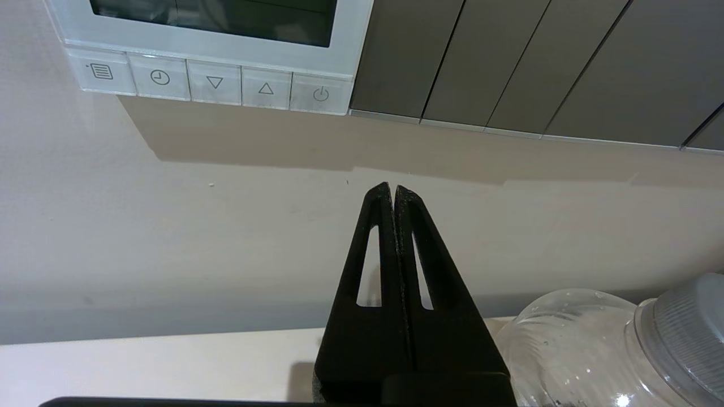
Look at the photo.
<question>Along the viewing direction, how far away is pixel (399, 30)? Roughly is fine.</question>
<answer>The camera is separated from pixel (399, 30) by 117mm.</answer>
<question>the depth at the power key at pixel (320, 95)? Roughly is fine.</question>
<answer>The distance from the camera to the power key at pixel (320, 95) is 127mm.</answer>
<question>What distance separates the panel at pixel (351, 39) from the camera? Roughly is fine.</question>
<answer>From where the picture was taken, the panel at pixel (351, 39) is about 114mm away.</answer>
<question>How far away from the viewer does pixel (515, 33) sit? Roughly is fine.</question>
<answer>Relative to the camera, pixel (515, 33) sits at a depth of 123mm.</answer>
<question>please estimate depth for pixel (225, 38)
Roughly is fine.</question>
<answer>Pixel (225, 38) lies at roughly 109mm from the camera.</answer>
